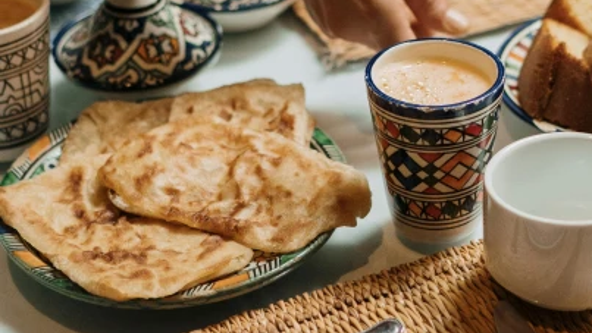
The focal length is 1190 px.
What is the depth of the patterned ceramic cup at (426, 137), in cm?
97.3
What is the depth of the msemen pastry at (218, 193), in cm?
97.7
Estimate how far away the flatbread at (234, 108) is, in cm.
110.4
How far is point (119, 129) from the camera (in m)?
1.094
